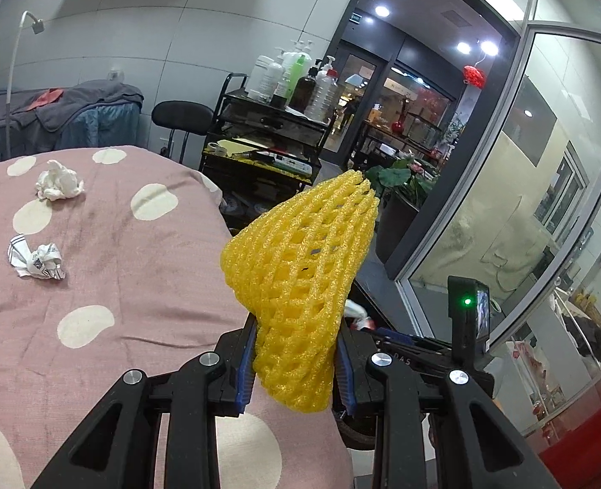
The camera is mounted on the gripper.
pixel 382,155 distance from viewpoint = 143.1 inches
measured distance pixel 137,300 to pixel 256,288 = 7.6 inches
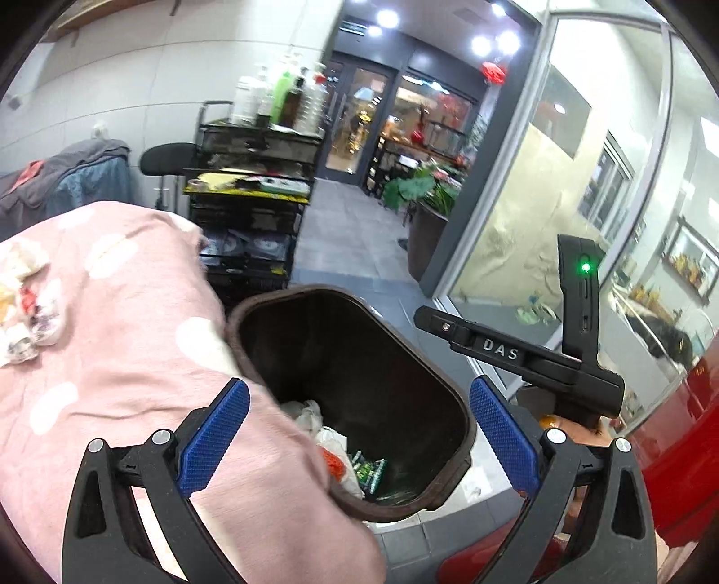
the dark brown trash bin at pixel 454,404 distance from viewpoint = 12.4 inches
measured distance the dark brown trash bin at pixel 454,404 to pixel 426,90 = 185.7 inches
